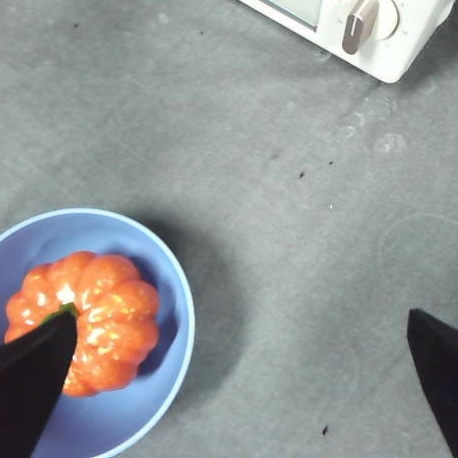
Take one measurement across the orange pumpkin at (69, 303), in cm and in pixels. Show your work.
Real size: about 7.8 cm
Endpoints: (31, 270), (139, 362)
Size in pixels = sqrt((139 - 31)^2 + (362 - 270)^2) = 142 px
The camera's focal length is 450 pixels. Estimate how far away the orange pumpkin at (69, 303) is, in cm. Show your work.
Depth = focal length * real size / size in pixels = 450 * 7.8 / 142 = 24.7 cm
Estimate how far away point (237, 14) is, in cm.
35.0
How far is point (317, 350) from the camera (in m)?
0.283
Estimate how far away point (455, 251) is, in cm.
29.7
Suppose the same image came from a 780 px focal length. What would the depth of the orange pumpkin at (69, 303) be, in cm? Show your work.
Depth = focal length * real size / size in pixels = 780 * 7.8 / 142 = 42.8 cm
